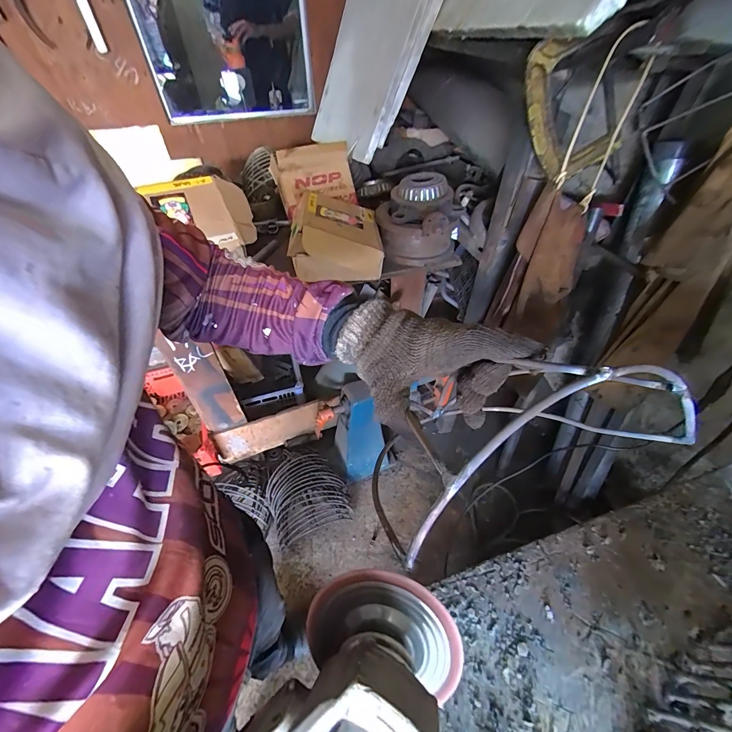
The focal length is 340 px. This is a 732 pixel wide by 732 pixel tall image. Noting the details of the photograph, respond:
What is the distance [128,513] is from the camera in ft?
0.678

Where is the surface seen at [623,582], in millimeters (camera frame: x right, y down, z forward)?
(230, 194, 302)

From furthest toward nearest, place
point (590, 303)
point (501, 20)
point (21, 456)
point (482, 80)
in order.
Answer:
1. point (482, 80)
2. point (590, 303)
3. point (501, 20)
4. point (21, 456)

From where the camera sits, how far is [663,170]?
2.307ft

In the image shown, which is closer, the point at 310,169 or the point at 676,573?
the point at 676,573

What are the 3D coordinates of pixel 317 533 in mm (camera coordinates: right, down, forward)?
(-165, 571, 1151)

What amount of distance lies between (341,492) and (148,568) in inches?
39.33

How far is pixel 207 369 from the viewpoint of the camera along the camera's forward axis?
953 mm

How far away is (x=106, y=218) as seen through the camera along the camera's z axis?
0.601ft

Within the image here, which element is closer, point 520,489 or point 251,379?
point 520,489

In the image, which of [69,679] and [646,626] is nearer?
[69,679]

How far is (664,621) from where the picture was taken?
285mm

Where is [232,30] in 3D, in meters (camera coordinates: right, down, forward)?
(-0.648, -1.631, 1.640)

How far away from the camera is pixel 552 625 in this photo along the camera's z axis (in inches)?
10.97

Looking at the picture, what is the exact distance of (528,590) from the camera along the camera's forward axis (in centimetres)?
29.4

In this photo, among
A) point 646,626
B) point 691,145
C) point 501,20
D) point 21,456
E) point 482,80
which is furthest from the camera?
point 482,80

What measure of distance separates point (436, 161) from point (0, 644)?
1.551 metres

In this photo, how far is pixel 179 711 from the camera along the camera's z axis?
0.672ft

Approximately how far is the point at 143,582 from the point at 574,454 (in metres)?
1.211

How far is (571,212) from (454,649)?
0.754 meters

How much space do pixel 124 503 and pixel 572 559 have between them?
1.201 ft

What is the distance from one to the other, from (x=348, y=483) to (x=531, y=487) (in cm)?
66.2

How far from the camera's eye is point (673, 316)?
714mm
